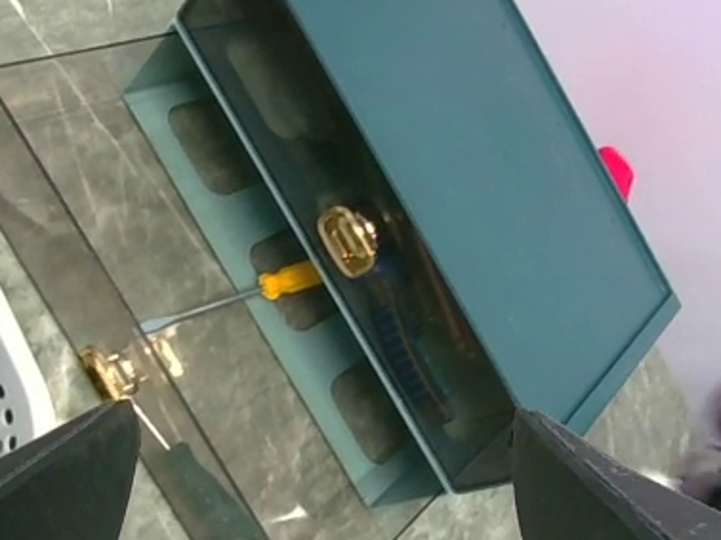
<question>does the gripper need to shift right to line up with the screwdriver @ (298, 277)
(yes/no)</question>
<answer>No</answer>
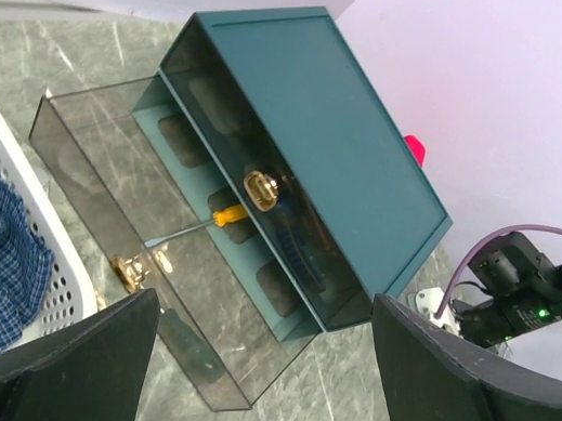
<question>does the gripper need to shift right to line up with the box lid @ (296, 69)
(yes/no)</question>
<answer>Yes</answer>
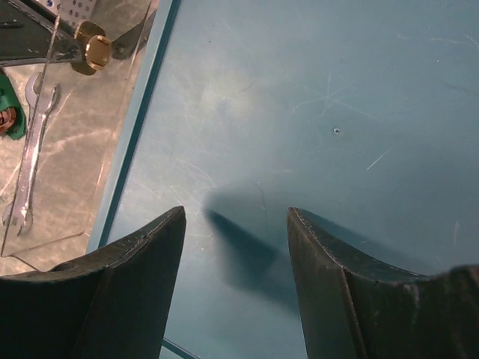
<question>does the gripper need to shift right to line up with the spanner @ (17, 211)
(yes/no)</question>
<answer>No</answer>
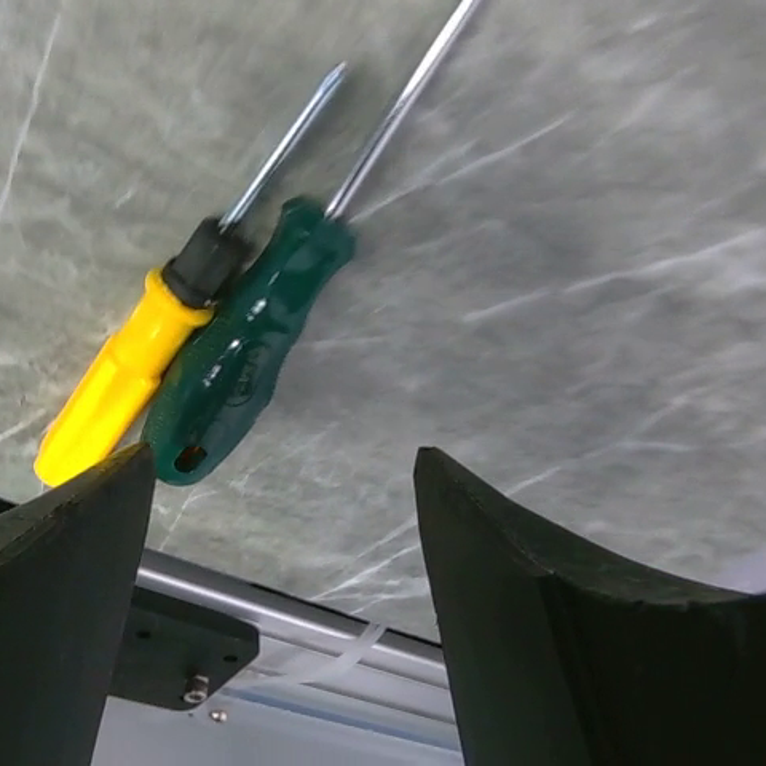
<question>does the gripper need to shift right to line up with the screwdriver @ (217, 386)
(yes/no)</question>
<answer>No</answer>
